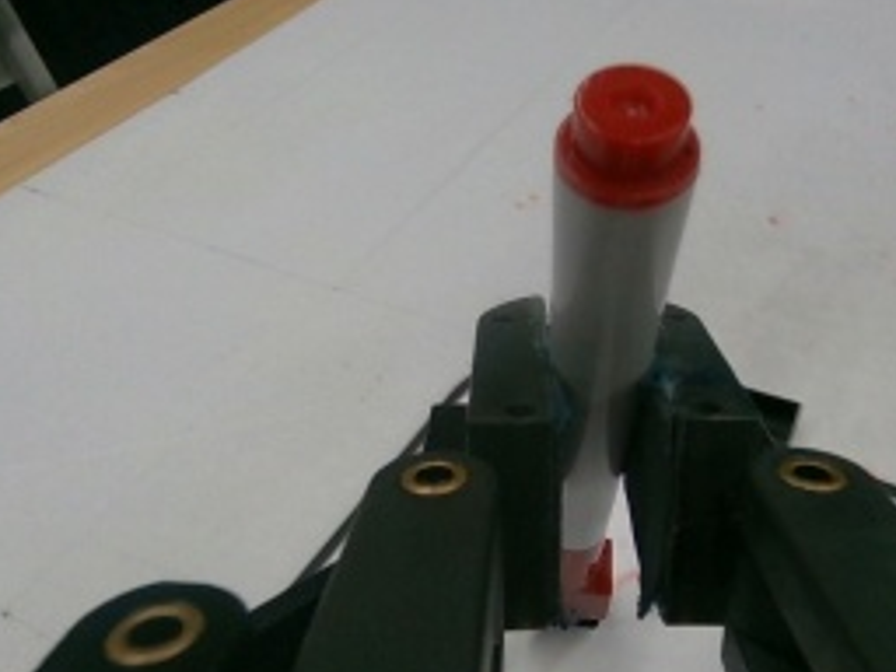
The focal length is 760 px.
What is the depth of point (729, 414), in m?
0.08
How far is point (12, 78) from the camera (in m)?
1.35
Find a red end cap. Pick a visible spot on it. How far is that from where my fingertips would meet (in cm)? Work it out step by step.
Where the fingertips would meet: at (576, 380), depth ≈ 10.8 cm
Red end cap: at (628, 152), depth ≈ 6.8 cm
Ahead = object depth - fingertip depth = 6.8 - 10.8 = -4.0 cm
Right of the fingertips ≈ 0.3 cm
Down from the fingertips ≈ -1.9 cm
Straight-line distance = √(ahead² + right² + down²) = √((-4.0)² + 0.3² + (-1.9)²) = 4.4 cm
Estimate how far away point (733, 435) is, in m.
0.08
